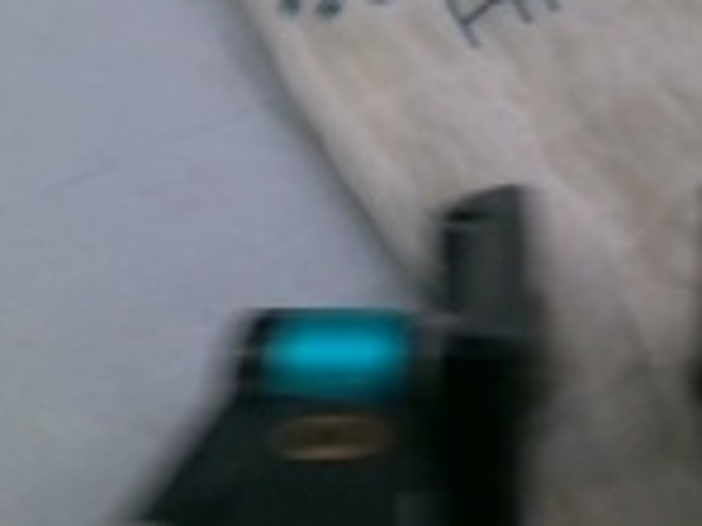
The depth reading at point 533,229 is 4 inches.
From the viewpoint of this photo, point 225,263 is 5 inches away.
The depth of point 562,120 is 4 inches.
